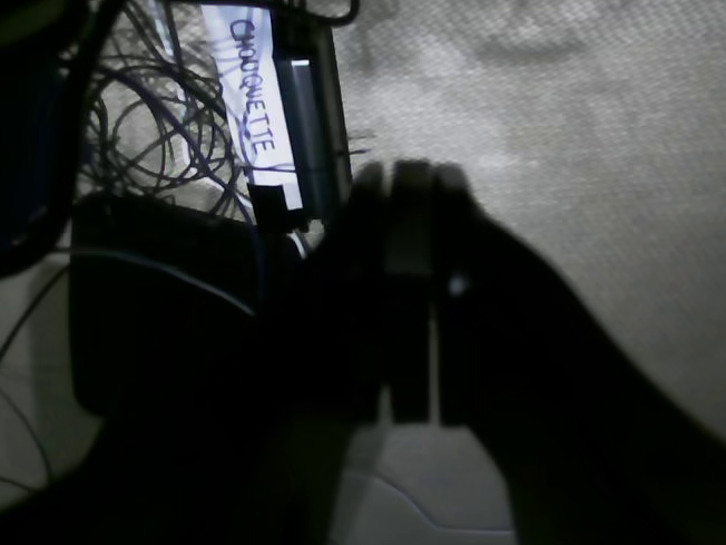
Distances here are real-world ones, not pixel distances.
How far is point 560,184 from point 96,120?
525 millimetres

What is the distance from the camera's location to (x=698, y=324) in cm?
82.9

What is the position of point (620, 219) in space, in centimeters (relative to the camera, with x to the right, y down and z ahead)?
(32.5, -6.7, 73.9)

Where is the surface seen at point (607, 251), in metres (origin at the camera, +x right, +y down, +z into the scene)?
(0.320, -0.028, 0.769)

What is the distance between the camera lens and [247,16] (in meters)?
0.568

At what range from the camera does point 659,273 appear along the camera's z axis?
78.3 centimetres

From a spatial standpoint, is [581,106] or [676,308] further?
[676,308]

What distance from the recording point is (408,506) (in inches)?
41.81

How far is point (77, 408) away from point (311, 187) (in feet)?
1.795

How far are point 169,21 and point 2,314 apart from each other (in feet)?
1.703

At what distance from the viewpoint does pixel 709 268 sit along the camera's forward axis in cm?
77.1

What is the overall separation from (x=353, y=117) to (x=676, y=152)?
38.1 centimetres

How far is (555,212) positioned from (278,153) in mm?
344

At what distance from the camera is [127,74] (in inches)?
24.89

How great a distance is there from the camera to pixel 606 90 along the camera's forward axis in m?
0.647

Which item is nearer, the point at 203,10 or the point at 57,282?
the point at 203,10

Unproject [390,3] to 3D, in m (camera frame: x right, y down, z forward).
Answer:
(0.029, -0.276, 0.614)

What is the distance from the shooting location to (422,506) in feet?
3.476

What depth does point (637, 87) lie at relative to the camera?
2.108 ft

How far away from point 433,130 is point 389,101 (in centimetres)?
6.1
